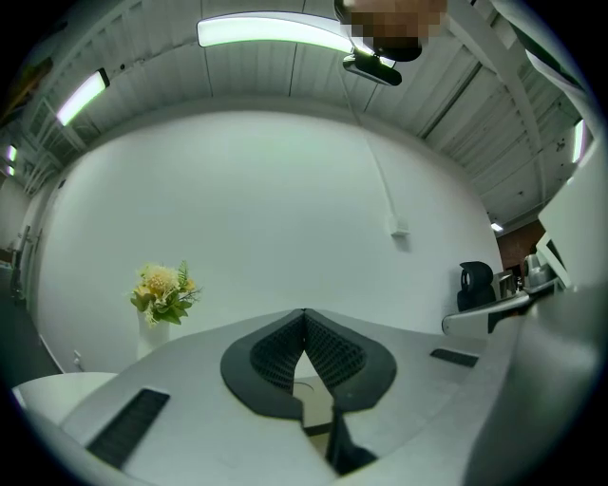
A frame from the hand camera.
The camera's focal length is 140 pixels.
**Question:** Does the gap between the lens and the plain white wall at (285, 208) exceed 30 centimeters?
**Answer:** Yep.

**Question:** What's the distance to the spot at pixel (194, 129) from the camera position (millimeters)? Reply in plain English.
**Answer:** Measured from the camera, the spot at pixel (194, 129) is 646 millimeters away.

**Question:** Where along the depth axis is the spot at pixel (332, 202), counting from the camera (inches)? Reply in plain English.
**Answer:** In this image, the depth of the spot at pixel (332, 202) is roughly 23.0 inches.

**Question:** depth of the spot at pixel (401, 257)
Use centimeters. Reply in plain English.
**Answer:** From where the picture was taken, the spot at pixel (401, 257) is about 55.3 centimeters away.

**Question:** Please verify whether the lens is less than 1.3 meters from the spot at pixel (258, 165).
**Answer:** Yep.

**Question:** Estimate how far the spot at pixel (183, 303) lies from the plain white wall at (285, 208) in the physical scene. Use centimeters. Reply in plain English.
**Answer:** The plain white wall at (285, 208) and the spot at pixel (183, 303) sit about 44.5 centimeters from each other.

